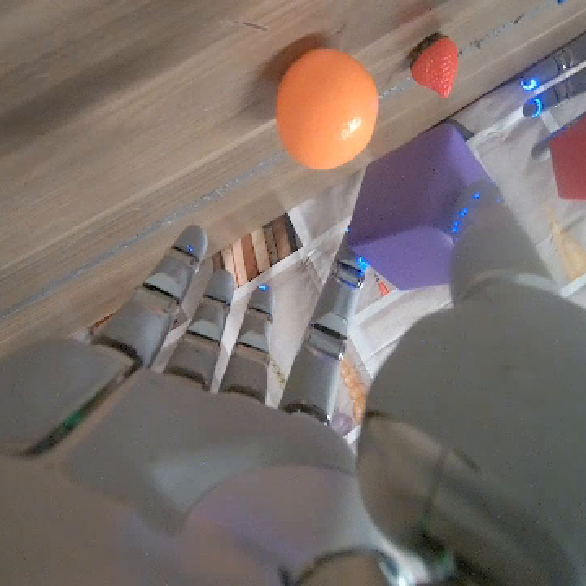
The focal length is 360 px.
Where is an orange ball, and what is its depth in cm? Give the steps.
Location: (326, 91)
Edge pixels: (277, 109), (376, 109)
Apparent size = 376 − 277 = 99 px
Actual size ≈ 6.8 cm
Depth = focal length × actual size / apparent size = 360 × 6.8 / 99 = 24.7 cm
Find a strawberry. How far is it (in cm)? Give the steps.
Location: (435, 67)
Edge pixels: (415, 58), (455, 69)
Apparent size = √((455 − 415)² + (69 − 58)²) = 41 px
Actual size ≈ 3.9 cm
Depth = focal length × actual size / apparent size = 360 × 3.9 / 41 = 34.2 cm
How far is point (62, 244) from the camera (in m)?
0.31
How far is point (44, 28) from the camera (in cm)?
14.6
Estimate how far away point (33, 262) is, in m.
0.31
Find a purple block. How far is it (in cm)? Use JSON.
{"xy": [424, 178], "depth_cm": 12.4}
